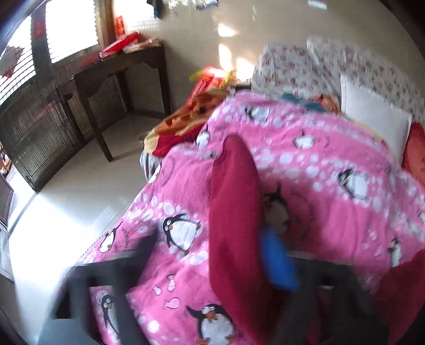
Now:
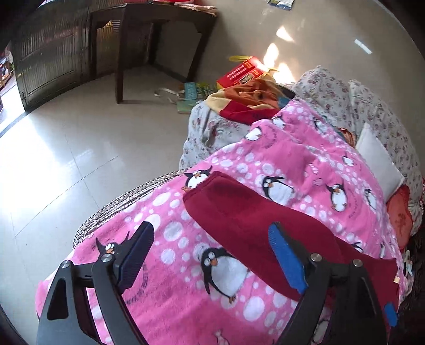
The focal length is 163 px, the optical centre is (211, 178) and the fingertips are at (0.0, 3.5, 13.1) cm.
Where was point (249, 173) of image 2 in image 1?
[153, 219]
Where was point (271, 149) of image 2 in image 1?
[168, 185]
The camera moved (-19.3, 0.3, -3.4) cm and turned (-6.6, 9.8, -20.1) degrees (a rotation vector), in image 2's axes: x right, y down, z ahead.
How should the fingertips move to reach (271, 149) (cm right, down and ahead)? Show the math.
Same point in image 1: (168, 185)
Lens distortion: small
Corrected for the turn = (168, 185) rotated by (6.6, -9.8, 20.1) degrees = (140, 145)
Parallax in x = 140 − 271 = -131 px
Pixels from centre = 140 − 211 = -71 px
Depth = (focal length × move right − pixels from centre × move ahead) / parallax = (163 × (-19.3) − (-71) × (-3.4)) / (-131) = (-3145.9 − 241.4) / (-131) = -3387.3 / (-131) = 25.9 cm
Right of the camera ≈ 10.2 cm
Down from the camera ≈ -4.8 cm
From the fingertips = (right, down, depth) − fingertips = (10.2, -4.8, 25.9) − (0.0, 3.5, 13.1) = (10.2, -8.3, 12.8) cm
Between the fingers? no
